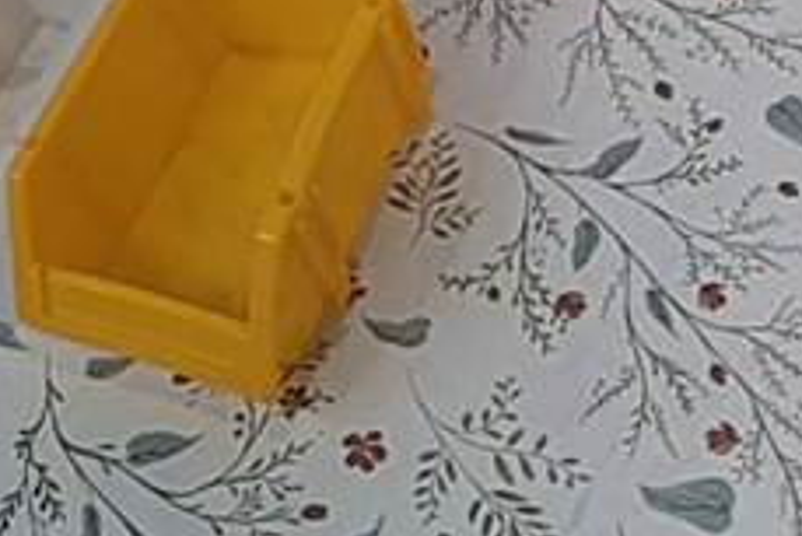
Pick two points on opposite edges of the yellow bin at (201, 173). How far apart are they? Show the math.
Real size ≈ 13.0 cm
Opposite edges: (76, 71), (375, 200)
Size in the image = √((375 − 76)² + (200 − 71)²) = 326 px
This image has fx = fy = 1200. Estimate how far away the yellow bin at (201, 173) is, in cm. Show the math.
Distance from the camera = focal length × real size / size in the image = 1200 × 13.0 / 326 = 47.9 cm
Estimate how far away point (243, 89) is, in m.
0.539
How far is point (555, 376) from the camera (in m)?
0.424
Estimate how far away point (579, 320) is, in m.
0.431
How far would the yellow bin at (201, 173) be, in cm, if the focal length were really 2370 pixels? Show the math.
Distance from the camera = focal length × real size / size in the image = 2370 × 13.0 / 326 = 94.5 cm
